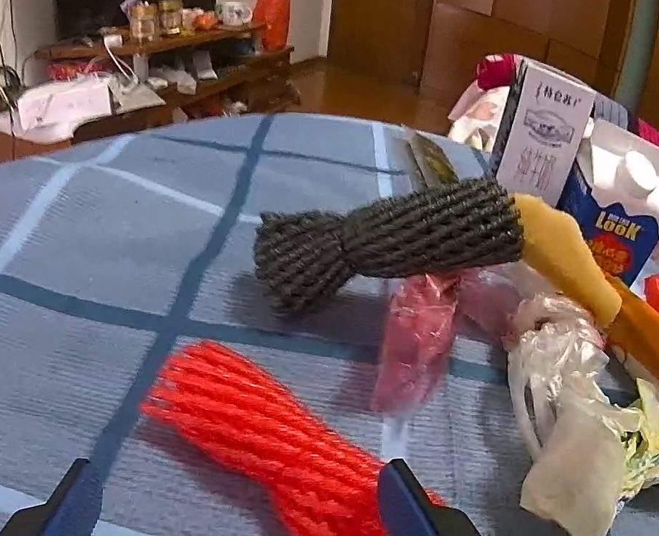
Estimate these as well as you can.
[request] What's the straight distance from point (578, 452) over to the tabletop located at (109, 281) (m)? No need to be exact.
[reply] 0.22
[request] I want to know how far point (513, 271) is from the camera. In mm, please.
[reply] 213
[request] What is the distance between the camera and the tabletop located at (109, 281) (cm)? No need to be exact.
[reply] 21
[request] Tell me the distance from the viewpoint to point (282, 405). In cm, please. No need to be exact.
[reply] 14
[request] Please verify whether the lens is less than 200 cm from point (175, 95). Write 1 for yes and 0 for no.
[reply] 1
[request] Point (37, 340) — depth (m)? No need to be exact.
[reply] 0.17
